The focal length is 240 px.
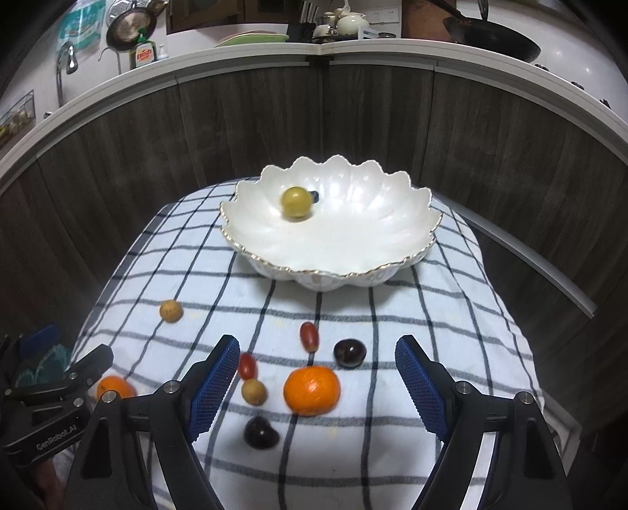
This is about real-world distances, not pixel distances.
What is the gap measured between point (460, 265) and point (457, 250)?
0.033m

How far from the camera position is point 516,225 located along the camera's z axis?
0.402 metres

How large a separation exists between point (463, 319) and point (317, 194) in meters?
0.296

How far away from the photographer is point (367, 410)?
0.580ft

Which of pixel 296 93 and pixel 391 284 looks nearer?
pixel 391 284

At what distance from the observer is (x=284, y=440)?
0.160 m

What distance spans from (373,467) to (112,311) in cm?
36.0

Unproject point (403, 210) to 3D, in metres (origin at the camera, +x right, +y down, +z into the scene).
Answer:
(0.129, -0.090, 0.340)

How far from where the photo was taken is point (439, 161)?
1.612 feet

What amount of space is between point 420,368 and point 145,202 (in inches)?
26.36

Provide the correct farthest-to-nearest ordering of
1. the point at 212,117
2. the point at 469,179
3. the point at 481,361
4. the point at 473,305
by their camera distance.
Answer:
the point at 212,117, the point at 469,179, the point at 473,305, the point at 481,361

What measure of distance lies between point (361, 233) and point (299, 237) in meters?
0.088

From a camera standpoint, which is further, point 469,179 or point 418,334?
point 469,179

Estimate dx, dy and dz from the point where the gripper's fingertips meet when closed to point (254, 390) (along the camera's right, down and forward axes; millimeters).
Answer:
(-52, 61, 46)

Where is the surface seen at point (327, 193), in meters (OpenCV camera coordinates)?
(0.018, -0.133, 0.403)

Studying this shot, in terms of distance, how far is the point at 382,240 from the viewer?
327 mm

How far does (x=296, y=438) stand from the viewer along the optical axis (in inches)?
6.35

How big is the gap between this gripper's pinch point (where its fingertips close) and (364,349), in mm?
89

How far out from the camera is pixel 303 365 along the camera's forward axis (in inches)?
8.34

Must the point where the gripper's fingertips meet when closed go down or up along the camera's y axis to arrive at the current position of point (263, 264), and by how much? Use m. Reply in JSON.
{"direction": "up", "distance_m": 0.042}

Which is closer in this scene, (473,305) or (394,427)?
(394,427)

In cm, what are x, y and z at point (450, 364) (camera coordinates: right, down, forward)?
(12.9, 9.2, 19.7)

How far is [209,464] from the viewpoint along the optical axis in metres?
0.138

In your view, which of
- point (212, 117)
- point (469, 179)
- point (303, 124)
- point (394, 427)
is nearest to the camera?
point (394, 427)

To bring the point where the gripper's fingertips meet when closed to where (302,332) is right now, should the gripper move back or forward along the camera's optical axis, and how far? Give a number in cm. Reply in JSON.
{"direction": "forward", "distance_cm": 9.6}

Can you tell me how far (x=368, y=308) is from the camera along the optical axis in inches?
10.09

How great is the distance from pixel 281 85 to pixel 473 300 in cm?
70.8
